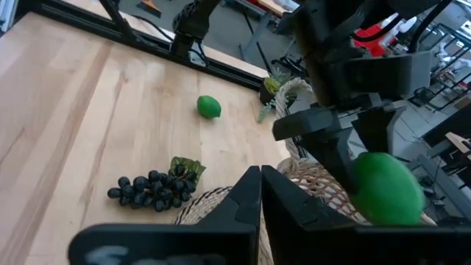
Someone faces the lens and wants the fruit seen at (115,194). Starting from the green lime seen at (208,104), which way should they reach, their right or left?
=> right
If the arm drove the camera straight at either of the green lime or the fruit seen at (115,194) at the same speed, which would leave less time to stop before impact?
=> the fruit
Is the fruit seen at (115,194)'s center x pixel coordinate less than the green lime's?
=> yes
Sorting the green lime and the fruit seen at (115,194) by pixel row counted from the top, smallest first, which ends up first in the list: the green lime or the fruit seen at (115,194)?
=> the green lime
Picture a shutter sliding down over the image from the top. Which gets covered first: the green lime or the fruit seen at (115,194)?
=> the green lime
